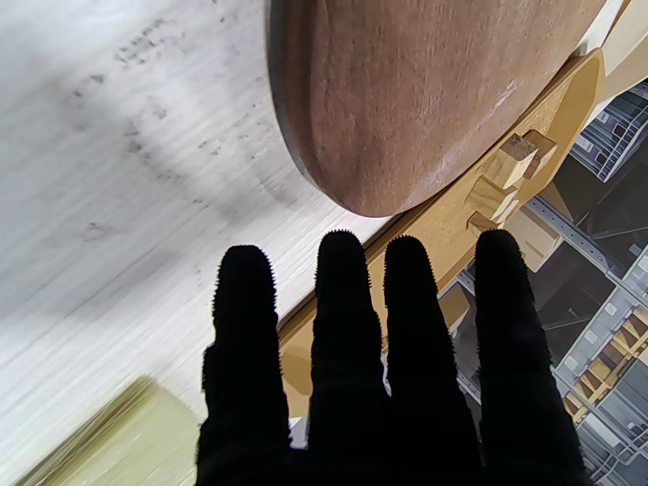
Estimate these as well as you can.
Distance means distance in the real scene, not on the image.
Q: distance between point 82,166 and point 239,277?
1.7 inches
please estimate depth for point 82,166
3.6 inches
what depth is point 596,264 at
19.9 inches
What distance is point 239,277 from the camera at?
4.1 inches
Next: depth of point 142,371 minus depth of point 119,36.
3.1 inches
Find the distance between point 190,46 and the camera.
3.4 inches
Distance of point 425,233 from camera < 5 inches? (Y/N)
N
